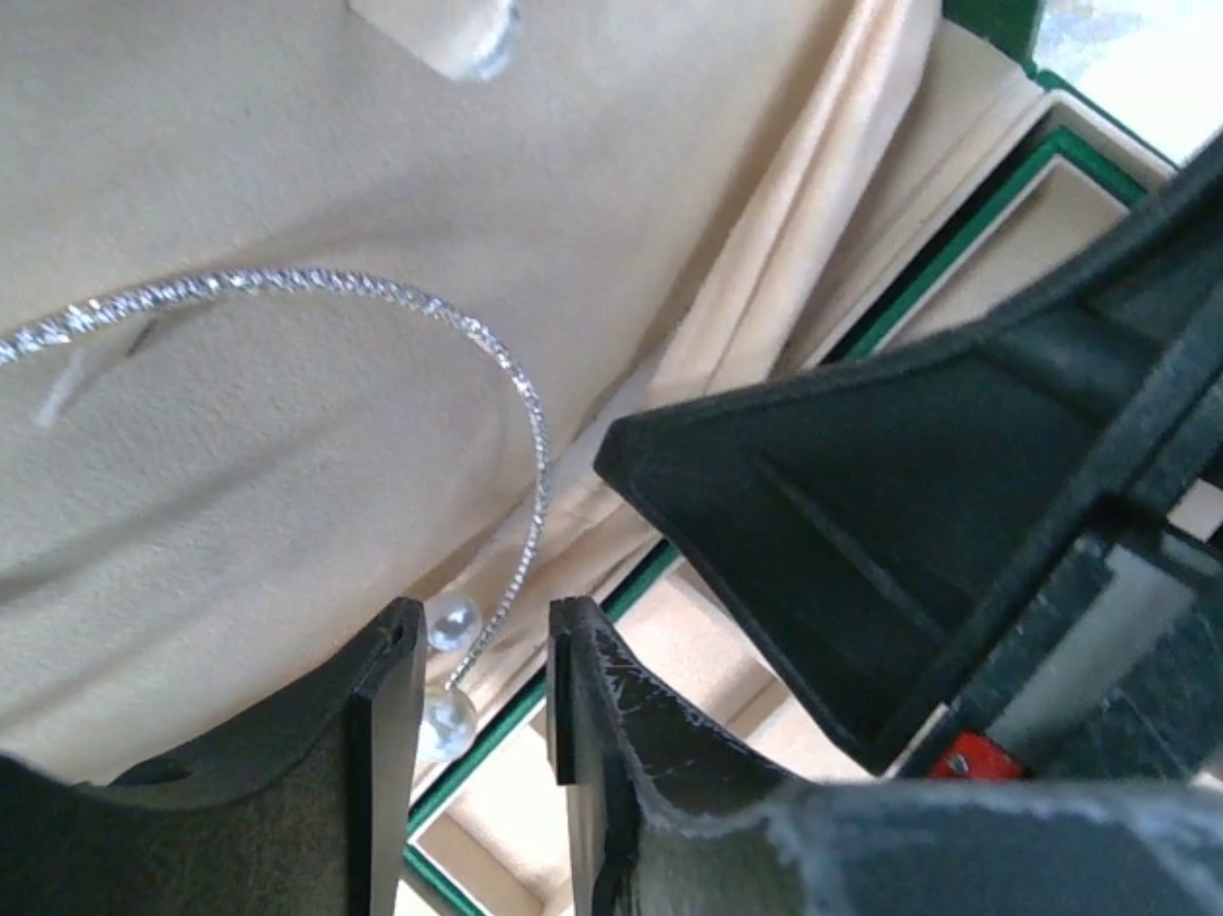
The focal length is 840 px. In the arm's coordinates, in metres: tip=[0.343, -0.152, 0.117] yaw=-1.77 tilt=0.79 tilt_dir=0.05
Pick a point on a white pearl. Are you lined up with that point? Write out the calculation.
White pearl: pixel (452, 714)
Where the gripper would land if lowered straight down: (542, 580)
Gap right in the picture: about -0.018 m
Gap up in the picture: about -0.028 m
Picture right, in the arm's axes = (cos(yaw), sin(yaw)) = (cos(-1.77), sin(-1.77)) = (-0.198, -0.980)
Picture up, in the arm's axes = (-sin(yaw), cos(yaw)) = (0.980, -0.198)
Move = gap right * picture right + gap up * picture up = -0.018 * (-0.198, -0.980) + (-0.028) * (0.980, -0.198) = (-0.024, 0.023) m
New position = tip + move = (0.343, -0.152) + (-0.024, 0.023) = (0.319, -0.129) m
Length of the move = sqrt((-0.024)^2 + 0.023^2) = 0.033 m
Lined up (within 0.02 m)? 0.033 >= 0.02, so no
